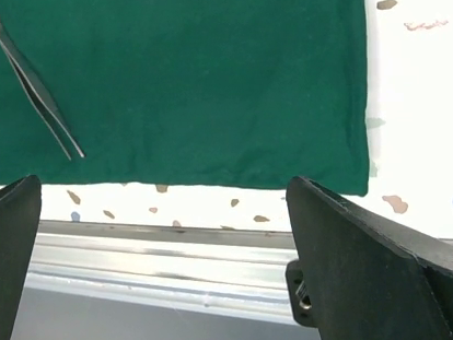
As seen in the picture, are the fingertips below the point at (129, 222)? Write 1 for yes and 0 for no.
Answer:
0.
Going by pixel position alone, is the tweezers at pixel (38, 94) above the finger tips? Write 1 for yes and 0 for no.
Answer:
1.
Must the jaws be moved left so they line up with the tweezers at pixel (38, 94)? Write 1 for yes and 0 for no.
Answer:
1
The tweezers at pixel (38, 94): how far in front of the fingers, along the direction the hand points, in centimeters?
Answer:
17.9 cm.
